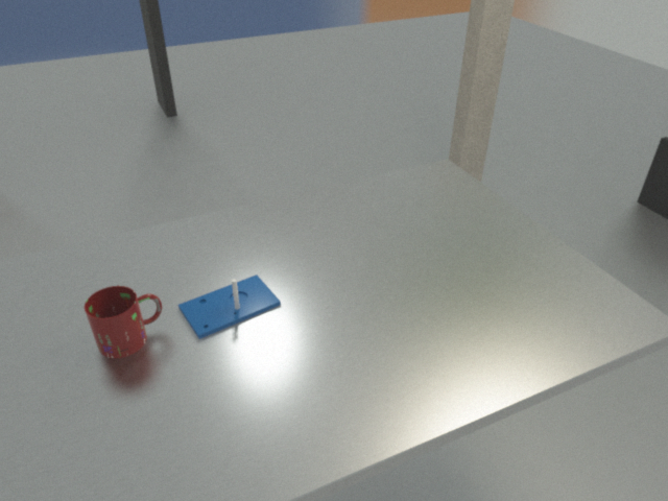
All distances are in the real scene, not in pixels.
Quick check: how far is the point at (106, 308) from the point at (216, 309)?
roughly 19.2 centimeters
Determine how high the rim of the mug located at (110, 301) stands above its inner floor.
roughly 8.9 centimeters
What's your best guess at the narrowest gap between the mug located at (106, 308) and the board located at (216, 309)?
roughly 4.5 centimeters
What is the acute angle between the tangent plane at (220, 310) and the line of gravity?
roughly 90 deg
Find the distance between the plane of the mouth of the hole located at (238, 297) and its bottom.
roughly 0.4 centimeters
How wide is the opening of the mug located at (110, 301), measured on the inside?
roughly 8.1 centimeters
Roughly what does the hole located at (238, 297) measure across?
roughly 3.5 centimeters
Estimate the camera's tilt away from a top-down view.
roughly 54 deg
